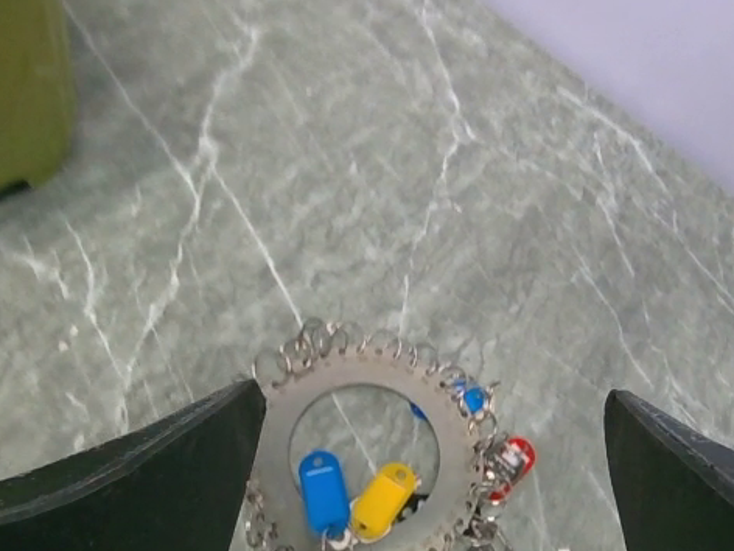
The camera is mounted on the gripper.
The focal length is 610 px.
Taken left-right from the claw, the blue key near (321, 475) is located 6.8 cm to the left.
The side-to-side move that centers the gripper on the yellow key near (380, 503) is 3.6 cm to the left.
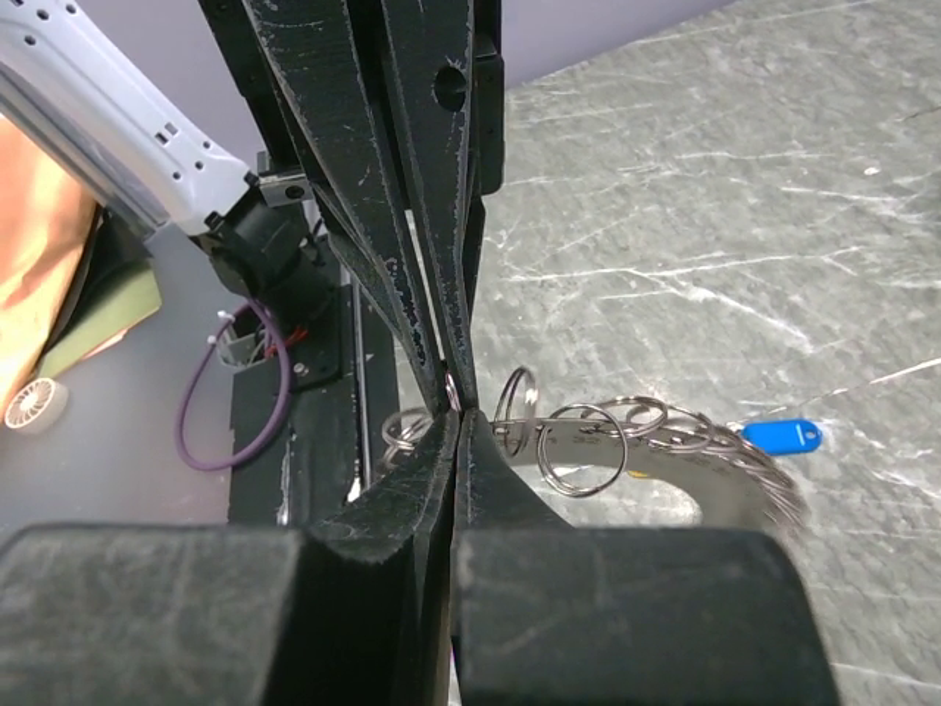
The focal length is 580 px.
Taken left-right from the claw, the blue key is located 20.0 cm to the right.
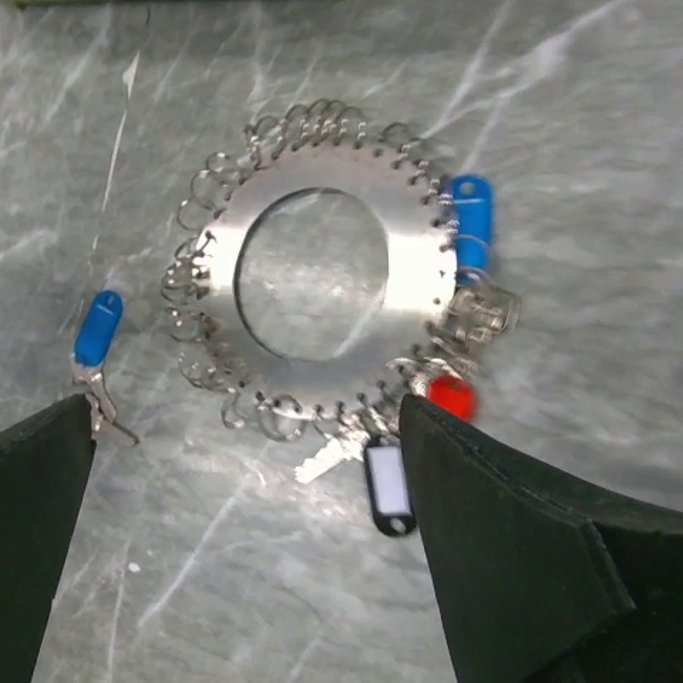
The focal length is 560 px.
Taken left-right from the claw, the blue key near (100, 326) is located 9.4 cm to the left.
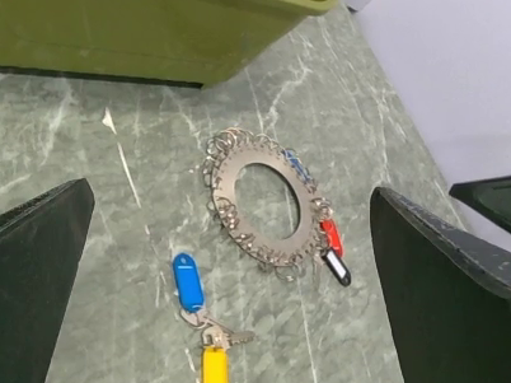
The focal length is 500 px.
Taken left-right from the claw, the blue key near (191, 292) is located 4.0 cm to the left.
